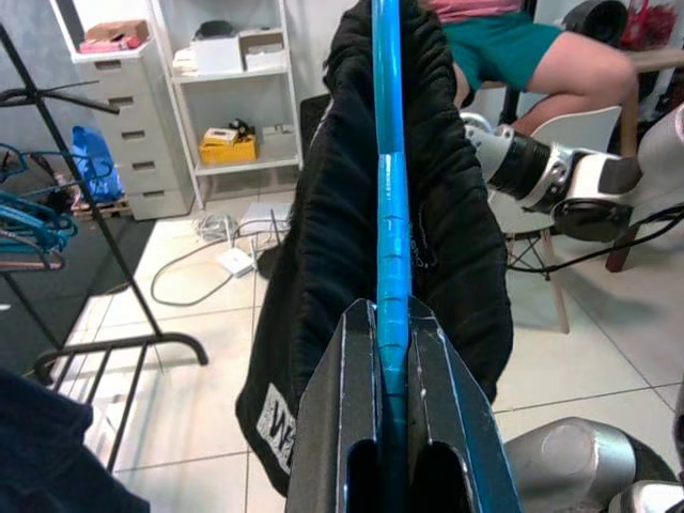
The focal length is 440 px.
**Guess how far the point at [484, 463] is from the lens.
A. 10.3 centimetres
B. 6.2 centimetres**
B.

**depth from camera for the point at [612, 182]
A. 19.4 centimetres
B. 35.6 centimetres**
B.

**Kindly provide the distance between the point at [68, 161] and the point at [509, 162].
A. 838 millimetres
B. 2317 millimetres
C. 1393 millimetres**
A.

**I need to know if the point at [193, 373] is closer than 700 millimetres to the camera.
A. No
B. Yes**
A.

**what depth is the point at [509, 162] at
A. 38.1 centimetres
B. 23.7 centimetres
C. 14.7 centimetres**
A.

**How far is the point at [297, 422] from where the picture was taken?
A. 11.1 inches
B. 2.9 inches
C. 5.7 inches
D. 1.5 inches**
B.

